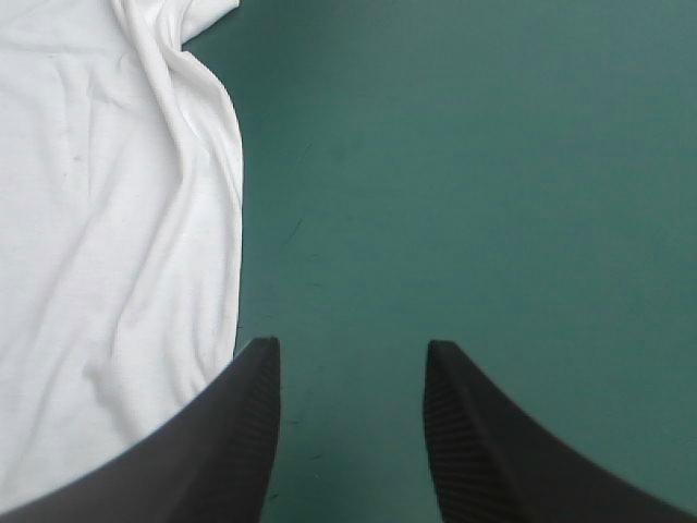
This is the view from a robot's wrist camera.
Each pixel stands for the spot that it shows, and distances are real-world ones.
The point at (626,341) lies at a distance from the point at (59,447) of about 35.8 centimetres.
The z-distance from the camera to the point at (589,227) is 39.1 centimetres.
The distance from the point at (111,469) to the point at (575,286) is 35.7 centimetres.
The depth at the point at (613,445) is 33.5 centimetres.
In terms of distance to the camera, between the point at (626,341) and the point at (59,447) the larger belongs to the point at (626,341).
The point at (65,317) lies at roughly 34.3 centimetres from the camera.
The Euclidean distance from the point at (589,227) to the point at (65,317) measures 36.1 centimetres.
